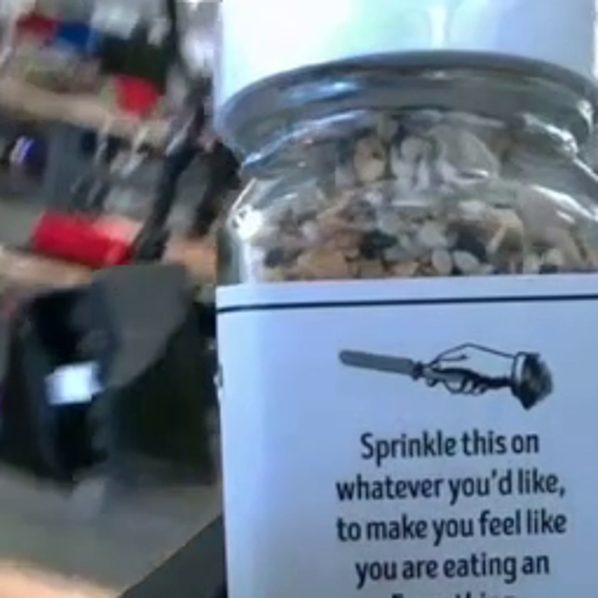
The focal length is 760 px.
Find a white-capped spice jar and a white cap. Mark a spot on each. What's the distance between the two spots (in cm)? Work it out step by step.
White-capped spice jar: at (437, 413), depth ≈ 6.8 cm
White cap: at (296, 26), depth ≈ 7.0 cm
Offset across the image ≈ 3.8 cm
Depth offset = 7.0 - 6.8 = 0.2 cm
Straight-line distance = √(offset across the image² + depth offset²) = √(3.8² + 0.2²) = 3.8 cm
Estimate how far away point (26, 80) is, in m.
4.179
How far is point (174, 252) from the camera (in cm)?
266.0
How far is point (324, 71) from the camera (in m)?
0.070
